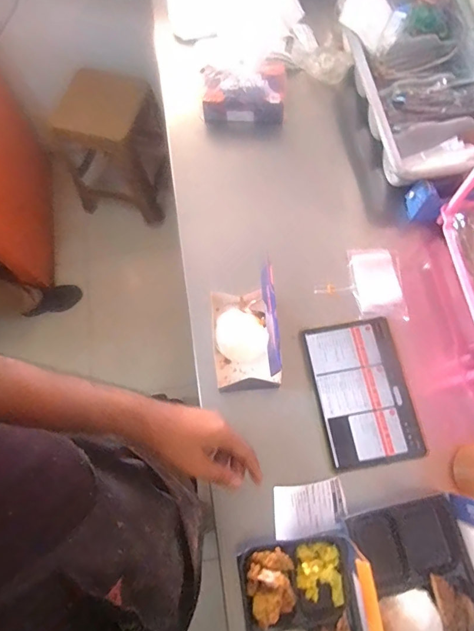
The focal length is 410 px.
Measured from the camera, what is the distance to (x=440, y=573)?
0.63 m

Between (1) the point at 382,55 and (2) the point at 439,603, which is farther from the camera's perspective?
(1) the point at 382,55

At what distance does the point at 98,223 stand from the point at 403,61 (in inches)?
49.37

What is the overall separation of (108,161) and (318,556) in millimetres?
1560

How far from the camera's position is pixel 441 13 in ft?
2.87

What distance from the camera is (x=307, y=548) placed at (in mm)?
635

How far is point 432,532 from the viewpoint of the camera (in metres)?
0.67

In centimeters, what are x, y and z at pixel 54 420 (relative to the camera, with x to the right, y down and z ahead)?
(-20.8, 12.0, 47.0)

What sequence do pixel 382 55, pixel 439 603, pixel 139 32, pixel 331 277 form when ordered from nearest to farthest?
pixel 439 603, pixel 331 277, pixel 382 55, pixel 139 32

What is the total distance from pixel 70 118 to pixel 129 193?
33.2cm

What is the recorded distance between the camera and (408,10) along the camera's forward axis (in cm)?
89.9

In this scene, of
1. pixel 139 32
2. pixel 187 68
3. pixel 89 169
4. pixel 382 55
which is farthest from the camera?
pixel 89 169

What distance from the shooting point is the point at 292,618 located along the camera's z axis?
59.4 cm

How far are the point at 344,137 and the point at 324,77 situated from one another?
0.14 m

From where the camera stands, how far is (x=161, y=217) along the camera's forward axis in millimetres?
1741

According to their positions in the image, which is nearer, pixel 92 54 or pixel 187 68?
pixel 187 68

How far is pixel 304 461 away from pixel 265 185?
1.957 feet

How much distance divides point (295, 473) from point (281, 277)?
0.37 m

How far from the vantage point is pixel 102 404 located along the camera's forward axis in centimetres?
48.0

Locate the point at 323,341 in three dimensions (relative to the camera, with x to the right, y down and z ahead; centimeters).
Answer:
(15.9, 4.9, 75.1)

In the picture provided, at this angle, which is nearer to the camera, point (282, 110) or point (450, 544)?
point (450, 544)

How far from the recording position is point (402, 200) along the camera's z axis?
2.738ft

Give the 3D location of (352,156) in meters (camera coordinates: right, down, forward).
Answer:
(0.263, -0.360, 0.926)
